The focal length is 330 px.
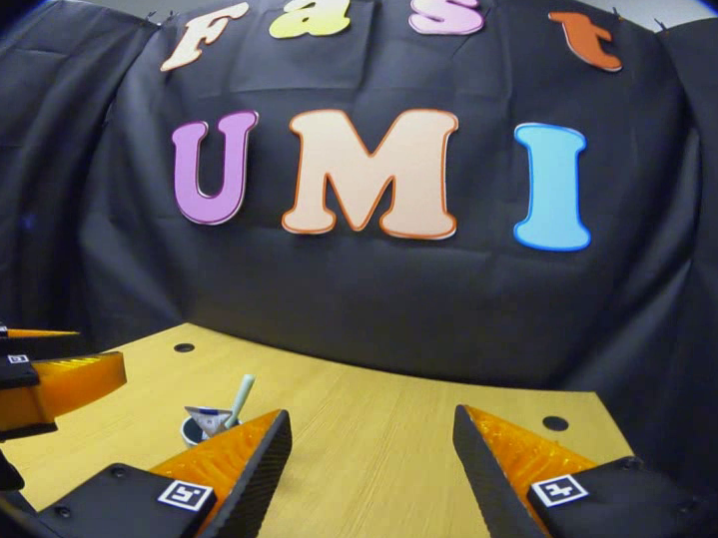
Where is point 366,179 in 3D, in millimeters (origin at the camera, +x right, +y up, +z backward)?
(16, 216, -655)

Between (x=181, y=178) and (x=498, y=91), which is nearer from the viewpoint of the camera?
(x=498, y=91)

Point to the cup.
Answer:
(193, 430)

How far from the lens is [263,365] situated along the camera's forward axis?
2.210ft

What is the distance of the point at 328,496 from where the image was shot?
30.6cm

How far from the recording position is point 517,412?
498 millimetres

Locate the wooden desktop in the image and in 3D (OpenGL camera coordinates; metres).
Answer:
(373, 500), at (0.014, -0.329, -0.301)

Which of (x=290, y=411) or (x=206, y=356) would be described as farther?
(x=206, y=356)

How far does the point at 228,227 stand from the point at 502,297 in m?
0.64

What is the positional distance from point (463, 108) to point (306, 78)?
38.2 centimetres

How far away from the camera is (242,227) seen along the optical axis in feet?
2.35

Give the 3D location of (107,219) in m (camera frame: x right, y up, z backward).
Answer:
(-0.693, 0.162, -0.666)

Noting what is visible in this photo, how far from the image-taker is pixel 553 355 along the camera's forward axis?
0.60 meters

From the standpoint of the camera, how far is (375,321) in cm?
69.1

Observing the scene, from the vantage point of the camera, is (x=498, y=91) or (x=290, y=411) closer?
(x=290, y=411)

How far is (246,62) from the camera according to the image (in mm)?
639

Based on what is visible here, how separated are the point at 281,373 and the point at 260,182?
1.605 ft

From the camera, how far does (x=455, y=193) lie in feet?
2.03

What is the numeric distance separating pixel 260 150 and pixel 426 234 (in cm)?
43.8
